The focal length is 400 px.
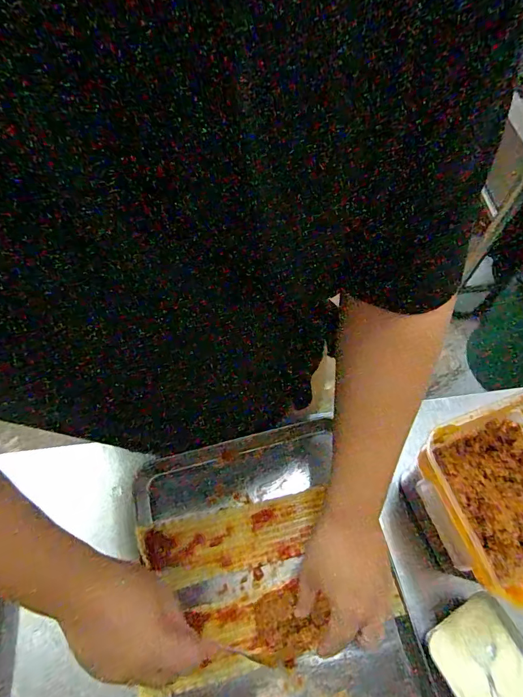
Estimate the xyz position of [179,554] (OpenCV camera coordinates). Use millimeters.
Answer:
(-102, 268, 531)

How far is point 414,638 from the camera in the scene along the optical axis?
458mm

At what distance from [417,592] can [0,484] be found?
1.538ft

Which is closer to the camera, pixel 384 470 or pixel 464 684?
pixel 384 470

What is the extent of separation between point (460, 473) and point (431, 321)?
0.832 ft

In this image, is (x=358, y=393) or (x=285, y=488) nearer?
(x=358, y=393)

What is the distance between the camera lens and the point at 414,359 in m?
0.353

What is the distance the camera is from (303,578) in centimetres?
43.0

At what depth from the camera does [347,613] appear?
15.45 inches

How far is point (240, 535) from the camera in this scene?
1.768 feet

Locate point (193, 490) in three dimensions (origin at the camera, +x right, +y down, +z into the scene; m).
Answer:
(-0.090, 0.198, 0.567)

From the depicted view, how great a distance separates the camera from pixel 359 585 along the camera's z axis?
390mm

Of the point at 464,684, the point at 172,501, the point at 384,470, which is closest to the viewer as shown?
the point at 384,470

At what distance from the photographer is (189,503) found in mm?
560

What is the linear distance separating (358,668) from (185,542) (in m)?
0.252

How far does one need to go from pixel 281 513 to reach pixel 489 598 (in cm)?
26.8

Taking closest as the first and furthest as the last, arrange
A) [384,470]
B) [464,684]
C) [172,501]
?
[384,470]
[464,684]
[172,501]

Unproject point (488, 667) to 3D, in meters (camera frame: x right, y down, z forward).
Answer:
(0.257, 0.360, 0.434)

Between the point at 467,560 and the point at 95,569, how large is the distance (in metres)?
0.364

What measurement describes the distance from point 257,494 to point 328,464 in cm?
10.7

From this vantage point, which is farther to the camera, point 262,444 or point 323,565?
point 262,444

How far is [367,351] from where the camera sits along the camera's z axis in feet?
1.241

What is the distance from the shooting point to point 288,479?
0.561 m
